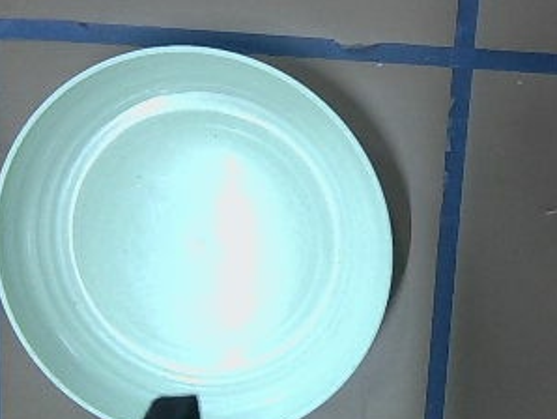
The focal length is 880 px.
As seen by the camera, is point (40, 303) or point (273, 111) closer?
point (273, 111)

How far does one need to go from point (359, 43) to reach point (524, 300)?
6.02 inches

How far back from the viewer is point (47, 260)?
459mm

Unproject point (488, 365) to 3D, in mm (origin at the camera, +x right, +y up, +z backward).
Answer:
(108, -81, -444)

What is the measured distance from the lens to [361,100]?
42.7 centimetres

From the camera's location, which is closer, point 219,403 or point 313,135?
point 313,135

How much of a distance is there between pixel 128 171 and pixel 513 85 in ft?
0.64

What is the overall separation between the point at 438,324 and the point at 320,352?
0.203ft

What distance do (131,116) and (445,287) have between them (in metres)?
0.18

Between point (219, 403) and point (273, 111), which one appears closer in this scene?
point (273, 111)

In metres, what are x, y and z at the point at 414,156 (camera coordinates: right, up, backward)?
(0.067, 0.026, -0.428)

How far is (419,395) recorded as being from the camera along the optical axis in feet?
1.49

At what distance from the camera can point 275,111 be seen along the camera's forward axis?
0.42 m

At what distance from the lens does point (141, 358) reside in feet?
1.52

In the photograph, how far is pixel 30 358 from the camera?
488mm

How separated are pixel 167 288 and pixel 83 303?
43 mm

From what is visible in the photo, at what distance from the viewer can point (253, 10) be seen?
428mm

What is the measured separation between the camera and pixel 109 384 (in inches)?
18.18

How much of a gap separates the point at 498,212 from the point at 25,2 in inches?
10.02

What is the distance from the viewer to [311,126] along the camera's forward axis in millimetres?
419

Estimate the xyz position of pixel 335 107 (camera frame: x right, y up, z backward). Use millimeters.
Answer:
(28, 50, -430)
